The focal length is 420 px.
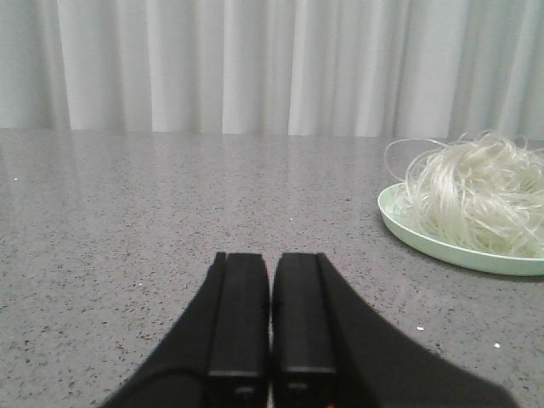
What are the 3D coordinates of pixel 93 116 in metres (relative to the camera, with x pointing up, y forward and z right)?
(0.129, 0.792, -0.339)

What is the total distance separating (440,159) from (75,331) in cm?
31.4

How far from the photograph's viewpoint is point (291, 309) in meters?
0.09

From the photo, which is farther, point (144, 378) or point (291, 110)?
point (291, 110)

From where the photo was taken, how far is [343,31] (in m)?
0.74

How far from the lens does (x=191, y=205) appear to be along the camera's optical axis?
17.75 inches

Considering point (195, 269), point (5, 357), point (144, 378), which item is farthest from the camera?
point (195, 269)

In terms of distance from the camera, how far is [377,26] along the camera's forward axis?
726mm

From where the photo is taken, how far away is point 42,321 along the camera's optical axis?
0.26m

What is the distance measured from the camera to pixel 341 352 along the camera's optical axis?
7.5cm

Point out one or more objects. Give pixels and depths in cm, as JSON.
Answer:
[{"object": "vermicelli", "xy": [476, 200], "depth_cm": 34.1}, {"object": "grey speckled countertop", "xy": [153, 221], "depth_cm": 40.9}, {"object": "pale green plate", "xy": [408, 231], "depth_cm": 34.9}]

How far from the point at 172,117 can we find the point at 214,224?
443 millimetres

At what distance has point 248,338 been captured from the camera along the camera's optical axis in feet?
0.26

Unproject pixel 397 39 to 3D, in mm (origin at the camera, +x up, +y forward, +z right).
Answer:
(260, 749, 222)

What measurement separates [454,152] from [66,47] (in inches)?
26.56

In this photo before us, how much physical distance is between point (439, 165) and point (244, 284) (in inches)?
12.28

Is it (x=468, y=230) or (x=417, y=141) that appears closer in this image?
(x=468, y=230)

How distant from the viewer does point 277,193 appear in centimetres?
49.1
